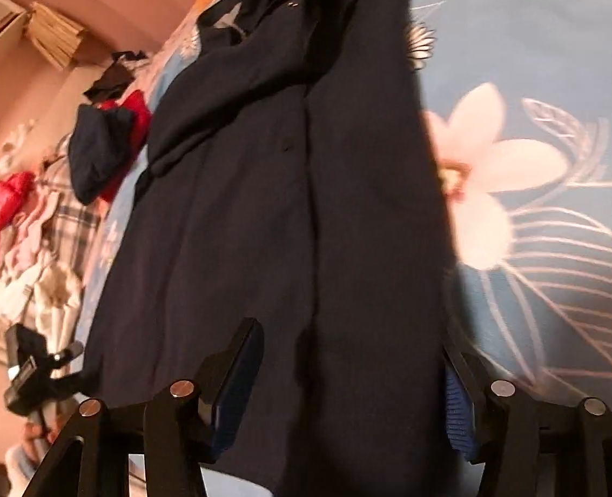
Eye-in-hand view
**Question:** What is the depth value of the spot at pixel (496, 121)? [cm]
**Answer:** 10.7 centimeters

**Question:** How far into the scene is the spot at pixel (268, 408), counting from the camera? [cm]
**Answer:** 13.1 centimeters

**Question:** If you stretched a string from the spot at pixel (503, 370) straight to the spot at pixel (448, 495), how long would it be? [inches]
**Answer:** 1.8 inches

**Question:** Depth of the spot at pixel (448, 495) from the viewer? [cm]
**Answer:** 7.6 centimeters

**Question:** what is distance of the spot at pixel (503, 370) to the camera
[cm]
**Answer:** 8.4 centimeters

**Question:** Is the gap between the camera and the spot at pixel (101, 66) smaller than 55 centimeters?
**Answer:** No

